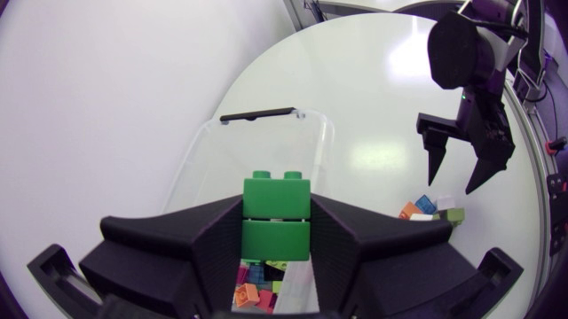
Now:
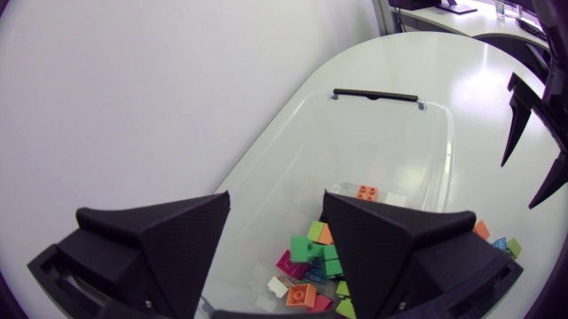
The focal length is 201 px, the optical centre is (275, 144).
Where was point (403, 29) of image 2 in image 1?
[324, 18]
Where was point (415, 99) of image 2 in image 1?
[289, 111]
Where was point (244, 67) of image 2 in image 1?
[161, 98]
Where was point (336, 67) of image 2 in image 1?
[252, 74]
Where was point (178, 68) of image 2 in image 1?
[103, 116]
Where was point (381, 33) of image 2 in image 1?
[296, 28]
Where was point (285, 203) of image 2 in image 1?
hidden
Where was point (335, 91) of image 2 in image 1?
[221, 119]
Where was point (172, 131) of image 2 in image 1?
[111, 174]
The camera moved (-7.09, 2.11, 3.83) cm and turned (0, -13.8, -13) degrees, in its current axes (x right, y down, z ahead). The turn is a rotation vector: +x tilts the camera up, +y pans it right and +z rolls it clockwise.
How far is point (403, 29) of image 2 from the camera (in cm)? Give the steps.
In image 1: (324, 18)
Lens distortion: too large to triangulate
Depth ≈ 101.9 cm
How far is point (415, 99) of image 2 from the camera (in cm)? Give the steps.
In image 1: (289, 111)
Lens distortion: too large to triangulate
Depth ≈ 16.9 cm
